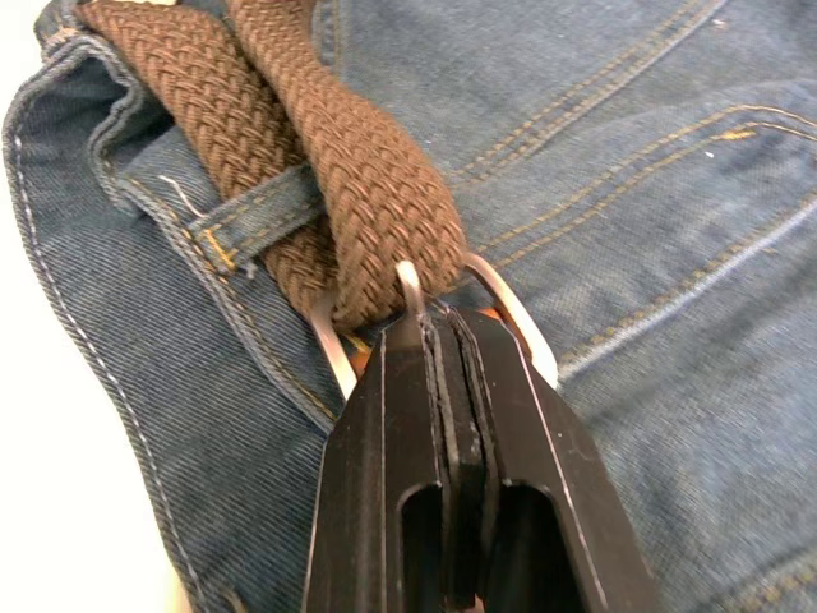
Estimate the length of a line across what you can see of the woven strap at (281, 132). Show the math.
Real size ≈ 3.8 cm
Edge pixels: (214, 182), (344, 86)
Size in pixels = sqrt((344 - 214)^2 + (182 - 86)^2) = 162 px
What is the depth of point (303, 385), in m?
0.106
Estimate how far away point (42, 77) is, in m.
0.114
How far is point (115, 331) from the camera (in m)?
0.120
